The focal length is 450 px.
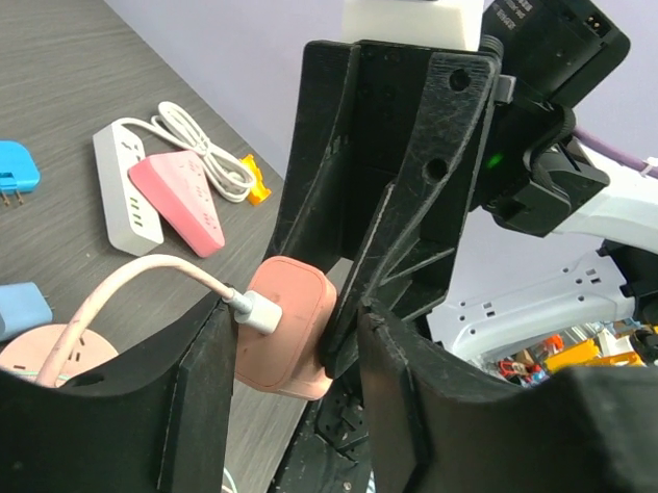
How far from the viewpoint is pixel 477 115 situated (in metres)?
0.162

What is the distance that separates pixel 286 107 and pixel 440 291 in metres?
0.624

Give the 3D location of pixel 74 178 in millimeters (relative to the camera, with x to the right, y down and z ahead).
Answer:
(-285, -76, 488)

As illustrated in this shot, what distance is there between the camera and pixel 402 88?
0.183 meters

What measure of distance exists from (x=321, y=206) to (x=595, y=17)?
0.516ft

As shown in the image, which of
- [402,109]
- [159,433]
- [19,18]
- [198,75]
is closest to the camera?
[159,433]

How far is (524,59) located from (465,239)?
23.36 inches

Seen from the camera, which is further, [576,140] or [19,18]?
[19,18]

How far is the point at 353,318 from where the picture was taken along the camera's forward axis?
151mm

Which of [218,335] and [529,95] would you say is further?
[529,95]

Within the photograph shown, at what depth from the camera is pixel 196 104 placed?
722 mm

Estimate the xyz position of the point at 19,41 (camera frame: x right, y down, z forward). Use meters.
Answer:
(-0.390, -0.259, 0.543)

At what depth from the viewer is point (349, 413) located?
0.546 metres

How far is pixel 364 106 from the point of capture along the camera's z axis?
7.61 inches

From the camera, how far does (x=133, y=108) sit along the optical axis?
61.5 centimetres

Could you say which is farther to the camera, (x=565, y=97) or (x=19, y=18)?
(x=19, y=18)

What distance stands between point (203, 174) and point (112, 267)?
18.4cm

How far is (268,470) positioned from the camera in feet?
1.485

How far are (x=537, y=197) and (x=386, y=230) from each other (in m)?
0.160

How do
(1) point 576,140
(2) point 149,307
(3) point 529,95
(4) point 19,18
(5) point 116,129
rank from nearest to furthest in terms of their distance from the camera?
(3) point 529,95 < (1) point 576,140 < (2) point 149,307 < (5) point 116,129 < (4) point 19,18

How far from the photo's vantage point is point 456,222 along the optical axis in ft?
0.620

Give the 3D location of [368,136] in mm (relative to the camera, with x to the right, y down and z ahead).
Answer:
(17, -48, 198)

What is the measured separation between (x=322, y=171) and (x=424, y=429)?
0.437 ft
